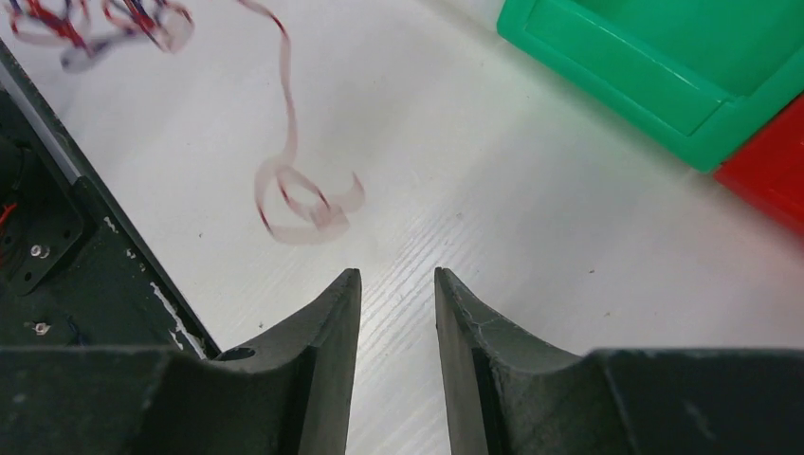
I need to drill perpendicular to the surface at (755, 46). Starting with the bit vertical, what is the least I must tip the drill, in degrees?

2

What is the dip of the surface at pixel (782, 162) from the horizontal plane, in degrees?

51

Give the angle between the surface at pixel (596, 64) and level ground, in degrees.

49

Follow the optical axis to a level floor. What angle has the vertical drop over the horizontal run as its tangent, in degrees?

69

